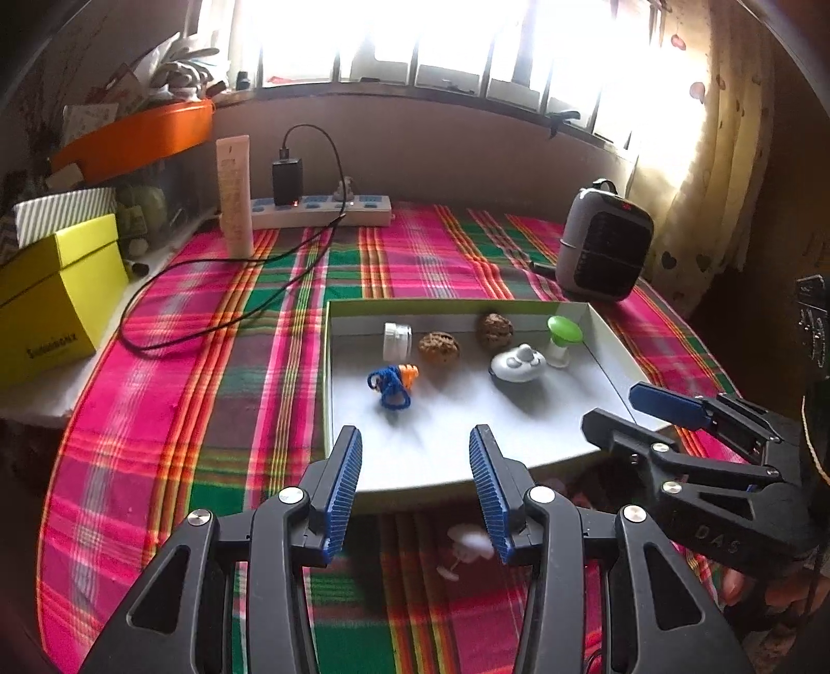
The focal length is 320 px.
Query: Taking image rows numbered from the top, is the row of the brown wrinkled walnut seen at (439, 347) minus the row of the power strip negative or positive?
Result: Positive.
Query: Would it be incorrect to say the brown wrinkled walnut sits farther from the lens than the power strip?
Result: Yes.
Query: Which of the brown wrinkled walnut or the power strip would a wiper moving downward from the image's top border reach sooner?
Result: The power strip.
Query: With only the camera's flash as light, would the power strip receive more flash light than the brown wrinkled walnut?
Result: No.
